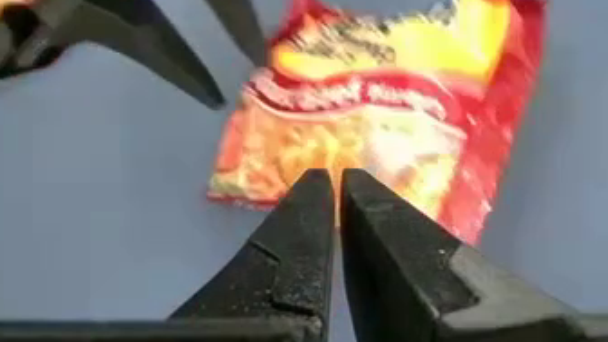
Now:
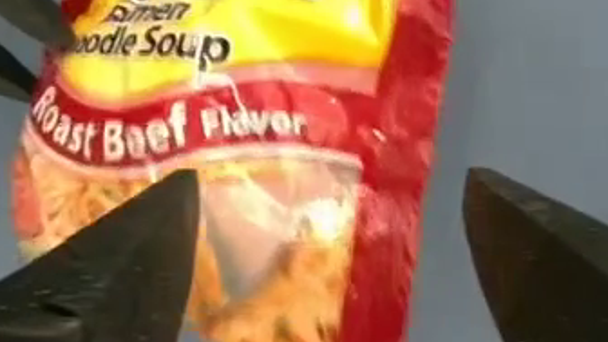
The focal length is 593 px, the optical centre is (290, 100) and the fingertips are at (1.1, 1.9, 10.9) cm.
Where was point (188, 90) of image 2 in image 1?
[363, 76]
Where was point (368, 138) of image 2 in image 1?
[472, 121]
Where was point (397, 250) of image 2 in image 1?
[479, 191]
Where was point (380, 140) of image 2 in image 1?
[480, 124]
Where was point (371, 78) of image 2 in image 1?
[480, 87]
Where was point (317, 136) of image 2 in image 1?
[442, 114]
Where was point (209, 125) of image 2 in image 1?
[374, 96]
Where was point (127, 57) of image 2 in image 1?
[324, 56]
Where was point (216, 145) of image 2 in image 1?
[377, 106]
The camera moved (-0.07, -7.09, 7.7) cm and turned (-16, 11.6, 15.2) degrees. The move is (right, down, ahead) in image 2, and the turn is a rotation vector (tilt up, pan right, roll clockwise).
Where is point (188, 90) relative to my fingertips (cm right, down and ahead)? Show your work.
Same point in image 1: (363, 76)
Lens distortion: small
Without the rotation = (363, 76) rotated by (16, -11.6, -15.2) degrees = (212, -98)
Disparity in y = -98 − 90 = -188 px
Pixels from centre = -98 − 100 = -198 px
Depth = (focal length × move down − pixels from centre × move ahead) / disparity = (593 × (-7.09) − (-198) × 7.7) / (-188) = (-4204.37 − (-1524.6)) / (-188) = -2679.77 / (-188) = 14.3 cm
Right of the camera = (x − centre x) × depth / focal length = (188 − 290) × 14.3 / 593 = -2.5 cm
Down from the camera = (y − centre y) × depth / focal length = (90 − 100) × 14.3 / 593 = -0.2 cm
From the fingertips = (right, down, depth) − fingertips = (-2.5, -0.2, 14.3) − (1.1, 1.9, 10.9) = (-3.6, -2.1, 3.4) cm
Between the fingers? no
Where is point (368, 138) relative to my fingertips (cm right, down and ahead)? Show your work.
Same point in image 1: (472, 121)
Lens distortion: small
Without the rotation = (472, 121) rotated by (16, -11.6, -15.2) degrees = (329, -77)
Disparity in y = -77 − 138 = -215 px
Pixels from centre = -77 − 100 = -177 px
Depth = (focal length × move down − pixels from centre × move ahead) / disparity = (593 × (-7.09) − (-177) × 7.7) / (-215) = (-4204.37 − (-1362.9)) / (-215) = -2841.47 / (-215) = 13.2 cm
Right of the camera = (x − centre x) × depth / focal length = (368 − 290) × 13.2 / 593 = 1.7 cm
Down from the camera = (y − centre y) × depth / focal length = (138 − 100) × 13.2 / 593 = 0.8 cm
From the fingertips = (right, down, depth) − fingertips = (1.7, 0.8, 13.2) − (1.1, 1.9, 10.9) = (0.6, -1.1, 2.3) cm
Between the fingers? no
